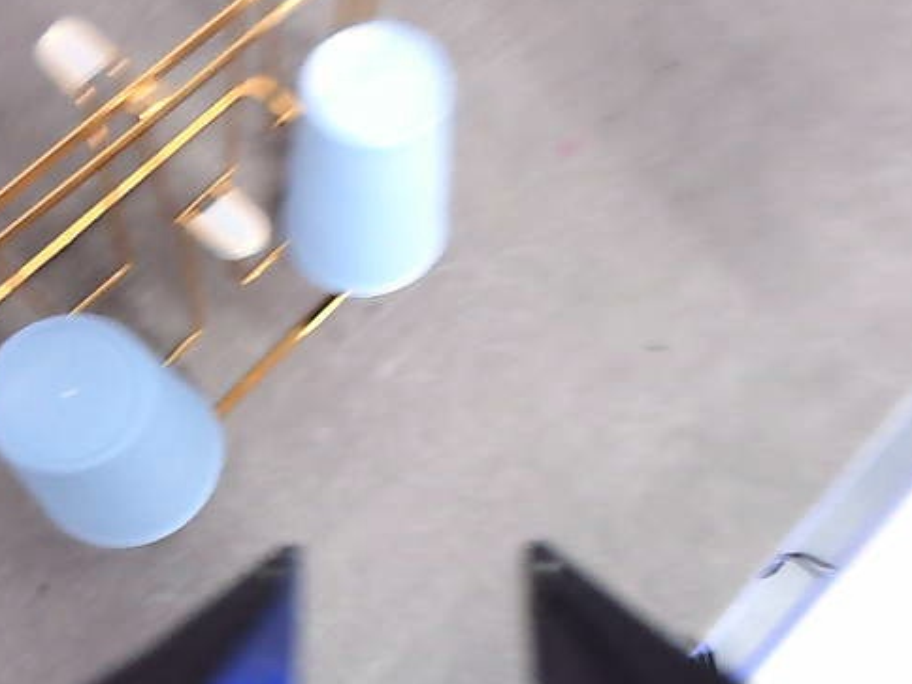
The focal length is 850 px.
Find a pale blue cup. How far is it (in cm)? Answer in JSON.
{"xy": [110, 439], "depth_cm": 29.3}
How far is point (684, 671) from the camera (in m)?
0.090
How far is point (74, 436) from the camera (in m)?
0.291
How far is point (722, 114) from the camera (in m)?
0.540
